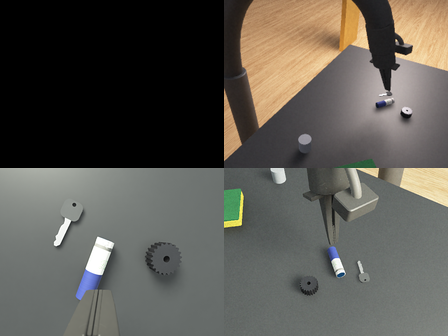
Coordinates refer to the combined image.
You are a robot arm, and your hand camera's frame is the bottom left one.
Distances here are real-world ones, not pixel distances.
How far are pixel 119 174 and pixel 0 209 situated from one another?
0.406 ft

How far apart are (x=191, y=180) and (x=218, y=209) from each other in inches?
1.87

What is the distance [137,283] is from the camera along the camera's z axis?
191 mm

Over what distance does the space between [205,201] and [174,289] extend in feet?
0.353

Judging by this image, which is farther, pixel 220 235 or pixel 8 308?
pixel 220 235

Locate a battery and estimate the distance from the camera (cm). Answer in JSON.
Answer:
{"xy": [95, 266], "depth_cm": 16.4}

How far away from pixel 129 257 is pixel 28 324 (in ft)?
0.427

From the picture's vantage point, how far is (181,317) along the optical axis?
203 mm

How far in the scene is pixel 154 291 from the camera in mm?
195

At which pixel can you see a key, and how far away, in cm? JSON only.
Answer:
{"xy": [69, 217], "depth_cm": 17.1}

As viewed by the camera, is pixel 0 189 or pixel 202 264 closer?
pixel 0 189

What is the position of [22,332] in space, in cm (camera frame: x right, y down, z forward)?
(-9.5, 8.5, 17.9)

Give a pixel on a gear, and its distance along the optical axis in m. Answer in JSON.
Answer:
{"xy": [159, 255], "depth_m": 0.172}

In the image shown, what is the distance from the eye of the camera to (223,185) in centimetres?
19.4

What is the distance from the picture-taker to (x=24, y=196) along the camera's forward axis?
0.546ft

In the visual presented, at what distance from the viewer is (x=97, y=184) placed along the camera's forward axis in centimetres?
17.5

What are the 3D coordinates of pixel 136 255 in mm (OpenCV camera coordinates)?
(28, 4, 188)

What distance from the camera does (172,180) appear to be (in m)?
0.185

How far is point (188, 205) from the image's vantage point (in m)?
0.190
